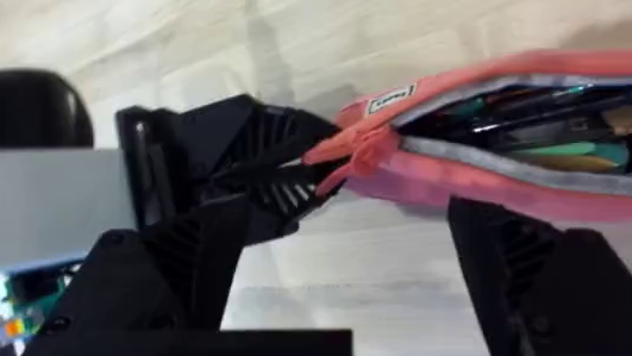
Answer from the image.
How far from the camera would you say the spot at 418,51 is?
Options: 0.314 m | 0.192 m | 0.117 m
0.314 m
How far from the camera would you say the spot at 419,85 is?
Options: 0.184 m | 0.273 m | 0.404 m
0.273 m
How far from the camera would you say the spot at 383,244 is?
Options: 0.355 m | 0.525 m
0.355 m
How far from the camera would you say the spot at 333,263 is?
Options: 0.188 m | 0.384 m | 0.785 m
0.384 m
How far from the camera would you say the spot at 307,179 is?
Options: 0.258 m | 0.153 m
0.258 m
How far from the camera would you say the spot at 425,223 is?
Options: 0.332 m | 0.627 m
0.332 m
